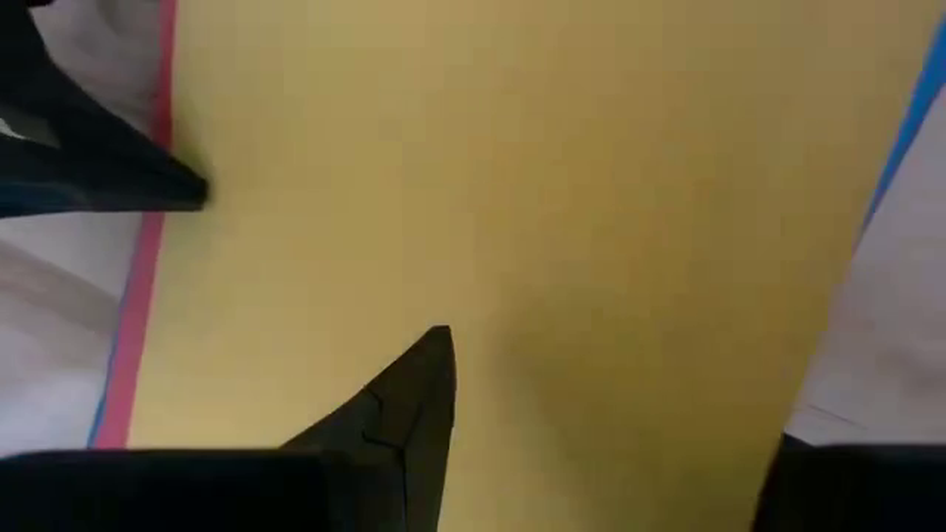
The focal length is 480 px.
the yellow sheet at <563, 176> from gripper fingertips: 59 millimetres
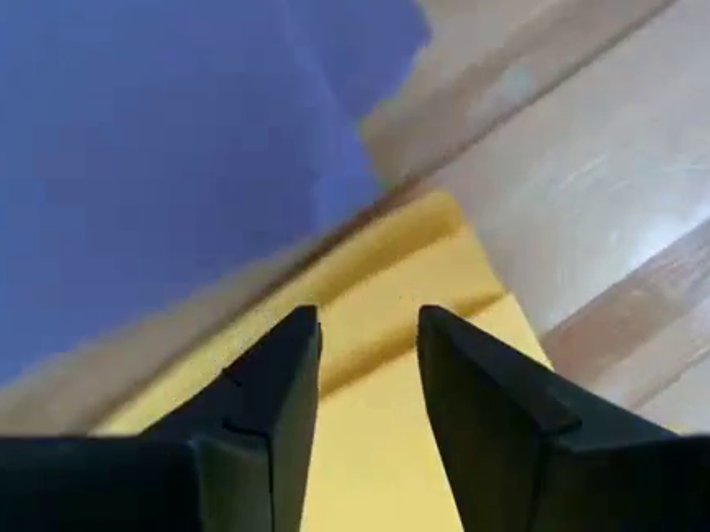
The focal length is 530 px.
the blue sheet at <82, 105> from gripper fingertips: 72 millimetres
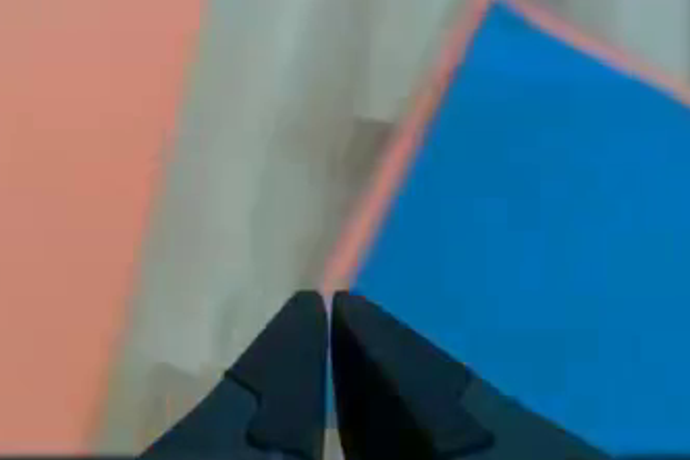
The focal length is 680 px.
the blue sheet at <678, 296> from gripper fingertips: 283 millimetres
